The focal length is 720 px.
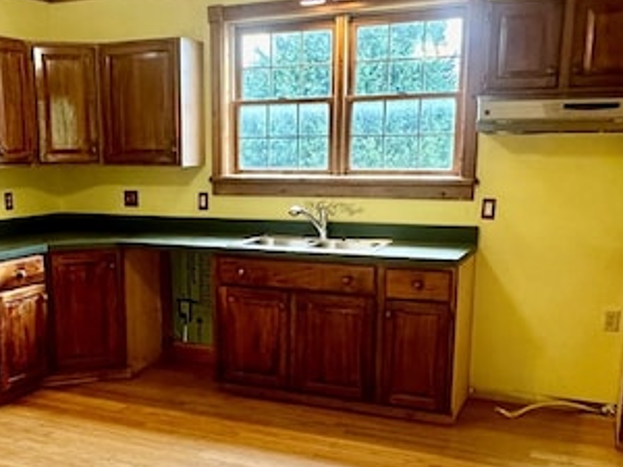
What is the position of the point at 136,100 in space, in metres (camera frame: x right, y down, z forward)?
(-1.13, -0.84, 4.59)

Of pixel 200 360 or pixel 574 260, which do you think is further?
pixel 200 360

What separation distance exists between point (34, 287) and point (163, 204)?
1136mm

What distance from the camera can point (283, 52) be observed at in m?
4.62

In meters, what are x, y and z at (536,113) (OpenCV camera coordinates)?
(1.09, -0.58, 3.78)

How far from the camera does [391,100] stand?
14.4 feet

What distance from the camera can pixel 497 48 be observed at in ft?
12.8

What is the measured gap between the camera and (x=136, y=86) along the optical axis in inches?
180

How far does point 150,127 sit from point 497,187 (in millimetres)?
2127

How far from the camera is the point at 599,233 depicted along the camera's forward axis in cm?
399

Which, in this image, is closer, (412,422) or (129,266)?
(412,422)

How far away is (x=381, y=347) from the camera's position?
12.8ft

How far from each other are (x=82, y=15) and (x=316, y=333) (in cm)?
280

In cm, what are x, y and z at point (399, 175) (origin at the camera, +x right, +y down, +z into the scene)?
(50, -33, 436)

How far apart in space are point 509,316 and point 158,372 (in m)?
2.24

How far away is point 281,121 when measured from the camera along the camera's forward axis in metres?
4.65

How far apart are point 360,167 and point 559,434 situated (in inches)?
73.4

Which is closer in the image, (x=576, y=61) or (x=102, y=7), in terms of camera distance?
(x=576, y=61)

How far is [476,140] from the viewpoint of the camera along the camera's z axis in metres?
4.14

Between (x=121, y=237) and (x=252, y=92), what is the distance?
127 centimetres

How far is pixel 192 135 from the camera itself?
4617 millimetres
